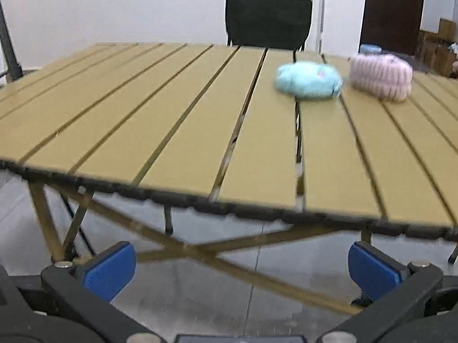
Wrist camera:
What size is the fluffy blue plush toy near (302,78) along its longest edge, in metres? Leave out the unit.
0.088
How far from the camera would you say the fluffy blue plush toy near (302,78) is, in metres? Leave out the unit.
0.400
